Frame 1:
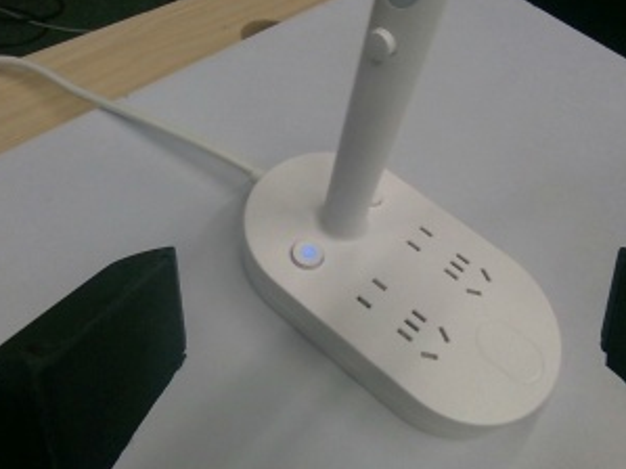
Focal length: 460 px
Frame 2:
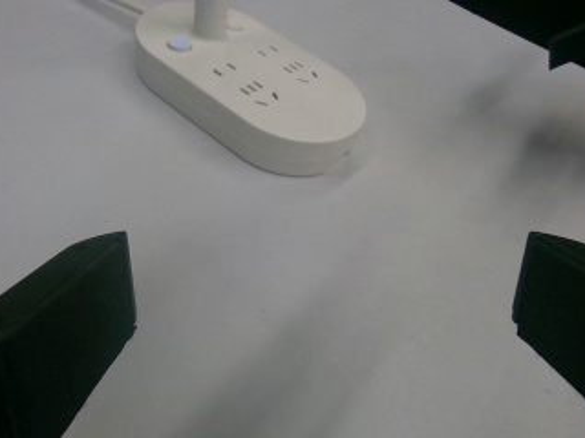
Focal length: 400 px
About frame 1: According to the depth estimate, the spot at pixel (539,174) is 32.2 cm from the camera.
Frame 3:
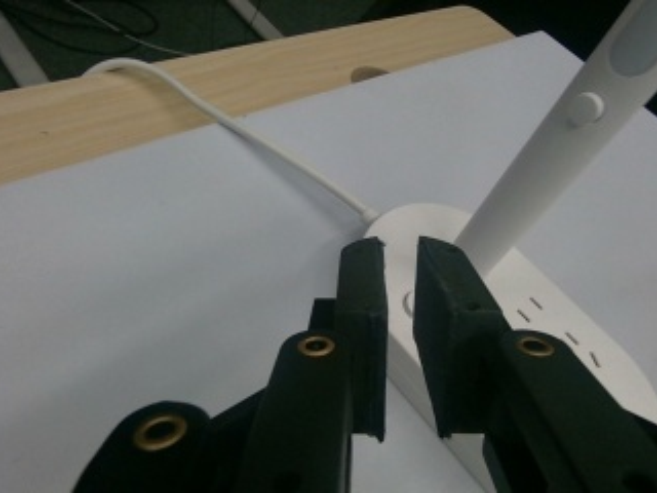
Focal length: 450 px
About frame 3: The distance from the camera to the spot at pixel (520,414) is 6.0 cm.
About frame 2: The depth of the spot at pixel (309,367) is 18.5 cm.
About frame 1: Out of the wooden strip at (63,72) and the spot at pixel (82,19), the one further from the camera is the spot at pixel (82,19).
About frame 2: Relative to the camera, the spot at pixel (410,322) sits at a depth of 21.1 cm.
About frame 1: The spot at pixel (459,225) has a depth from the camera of 24.8 cm.
